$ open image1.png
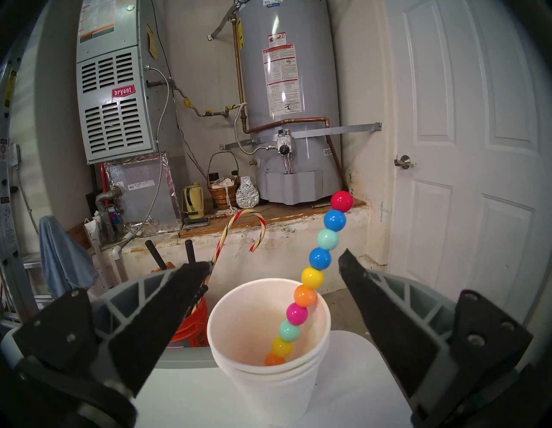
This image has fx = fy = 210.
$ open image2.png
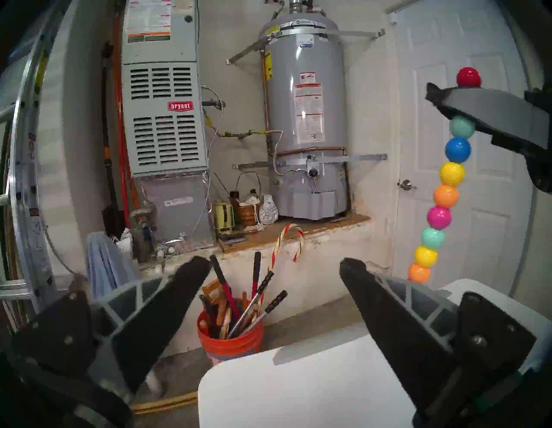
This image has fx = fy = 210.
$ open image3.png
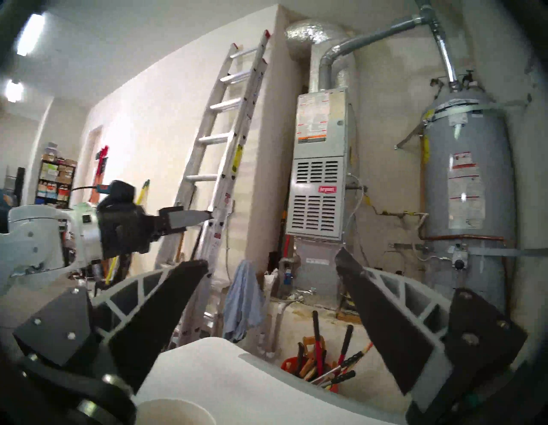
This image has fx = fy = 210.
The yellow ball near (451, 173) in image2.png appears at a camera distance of 0.12 meters.
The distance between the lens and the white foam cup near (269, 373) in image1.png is 0.11 meters.
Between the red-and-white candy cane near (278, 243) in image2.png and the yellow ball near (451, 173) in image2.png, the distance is 0.97 meters.
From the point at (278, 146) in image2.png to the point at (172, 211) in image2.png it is 0.82 meters.
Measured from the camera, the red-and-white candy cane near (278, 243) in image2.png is 1.07 meters away.
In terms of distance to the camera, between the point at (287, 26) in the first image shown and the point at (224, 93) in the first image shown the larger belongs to the point at (224, 93) in the first image shown.
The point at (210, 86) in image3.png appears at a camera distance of 1.89 meters.
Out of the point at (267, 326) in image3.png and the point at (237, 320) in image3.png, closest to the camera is the point at (237, 320) in image3.png.
